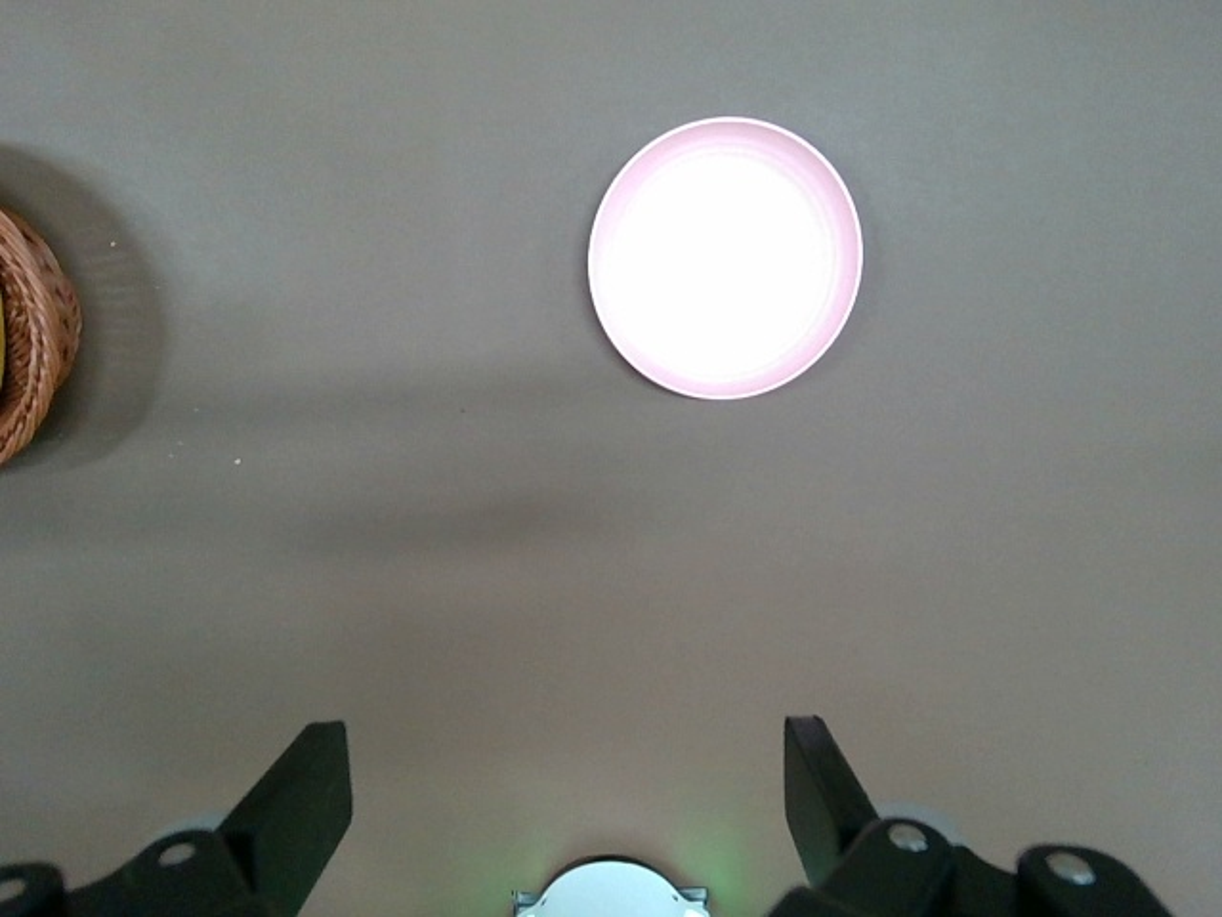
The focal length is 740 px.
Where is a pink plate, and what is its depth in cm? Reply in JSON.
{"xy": [728, 230], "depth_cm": 53.5}
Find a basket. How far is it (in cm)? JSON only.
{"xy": [41, 306], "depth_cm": 49.8}
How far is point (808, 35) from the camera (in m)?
0.51
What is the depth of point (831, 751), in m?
0.13
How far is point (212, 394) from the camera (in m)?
0.58
